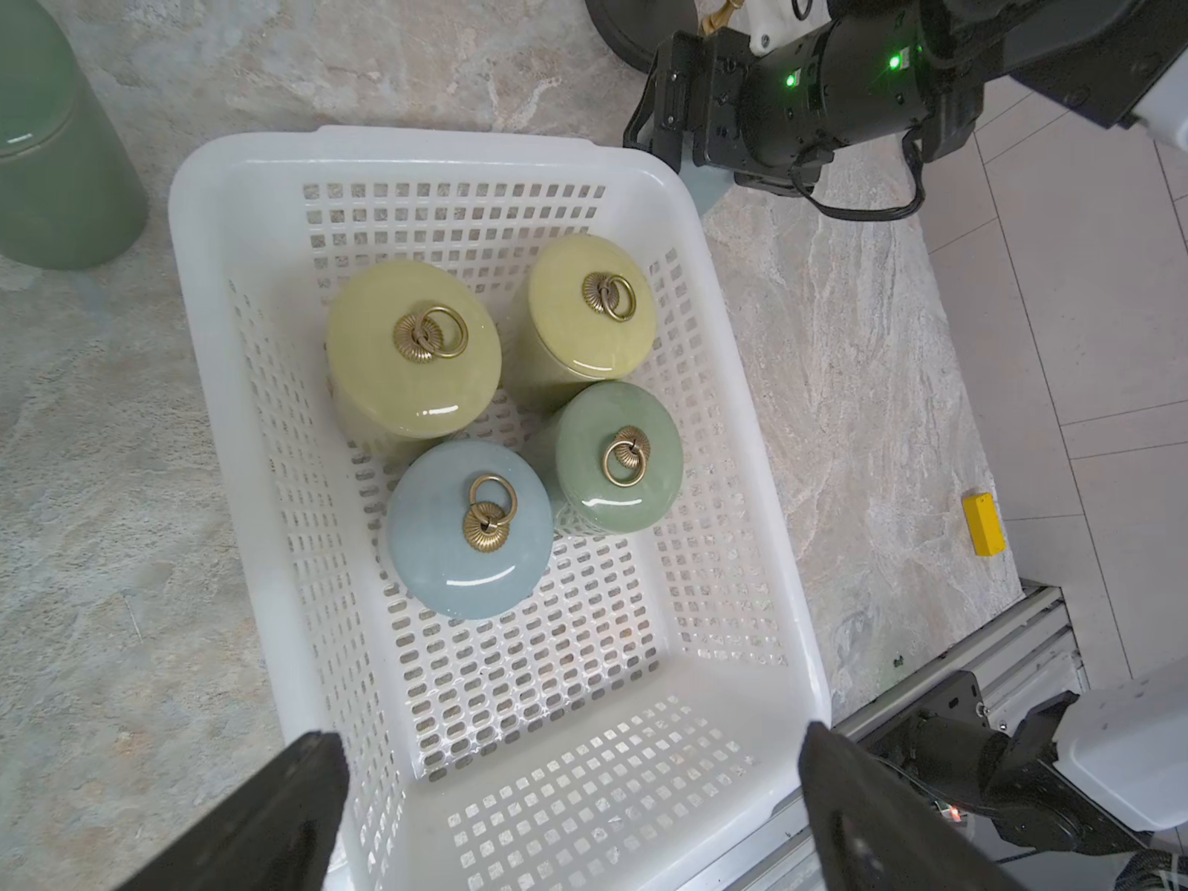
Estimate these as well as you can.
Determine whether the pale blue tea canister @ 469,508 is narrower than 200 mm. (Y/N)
Y

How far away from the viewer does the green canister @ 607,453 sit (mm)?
261 mm

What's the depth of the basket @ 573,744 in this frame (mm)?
304 mm

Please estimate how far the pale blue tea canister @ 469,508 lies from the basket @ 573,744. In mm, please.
169 mm

